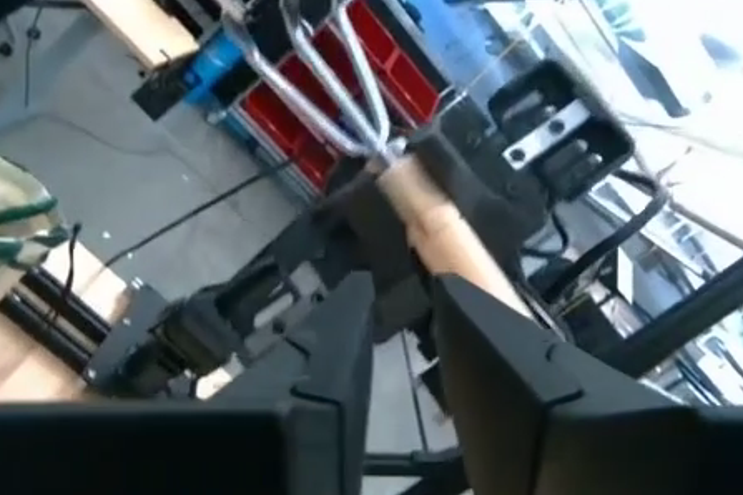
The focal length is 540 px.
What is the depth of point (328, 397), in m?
0.061
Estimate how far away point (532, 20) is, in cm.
473.1
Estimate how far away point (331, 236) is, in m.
0.204
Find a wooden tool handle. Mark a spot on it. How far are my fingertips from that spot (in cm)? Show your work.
Where the fingertips would meet: at (406, 301), depth: about 11.0 cm
Wooden tool handle: at (442, 238), depth: about 16.1 cm
Ahead = object depth - fingertip depth = 16.1 - 11.0 = 5.1 cm
Right of the fingertips: about 1.6 cm
Down from the fingertips: about -1.0 cm
Total distance = sqrt(ahead^2 + right^2 + down^2) = sqrt(5.1^2 + 1.6^2 + (-1.0)^2) = 5.4 cm
